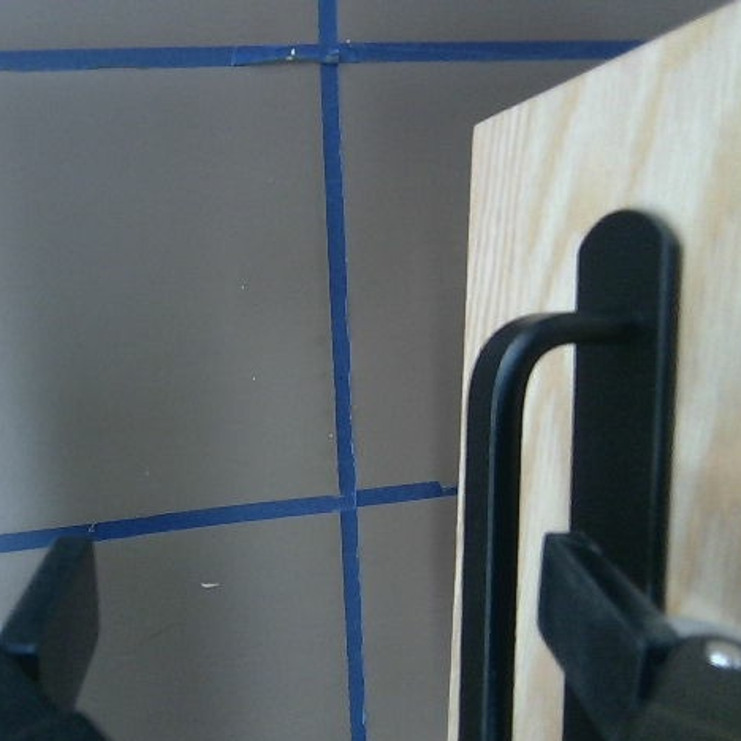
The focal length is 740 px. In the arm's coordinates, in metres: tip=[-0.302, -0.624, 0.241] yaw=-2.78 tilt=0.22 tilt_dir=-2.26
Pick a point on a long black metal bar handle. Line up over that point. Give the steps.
Long black metal bar handle: at (505, 364)
Spot straight below the gripper: (211, 410)
Error right in the picture ~ 0.035 m
Error up in the picture ~ 0.041 m
Picture right, in the arm's axes = (cos(yaw), sin(yaw)) = (cos(-2.78), sin(-2.78)) = (-0.935, -0.354)
Picture up, in the arm's axes = (-sin(yaw), cos(yaw)) = (0.354, -0.935)
Move = error right * picture right + error up * picture up = 0.035 * (-0.935, -0.354) + 0.041 * (0.354, -0.935) = (-0.018, -0.051) m
Goal = tip + move = (-0.302, -0.624) + (-0.018, -0.051) = (-0.320, -0.675) m
Distance to move = sqrt((-0.018)**2 + (-0.051)**2) = 0.054 m
Already lined up (within 0.02 m)? 0.054 >= 0.02, so no
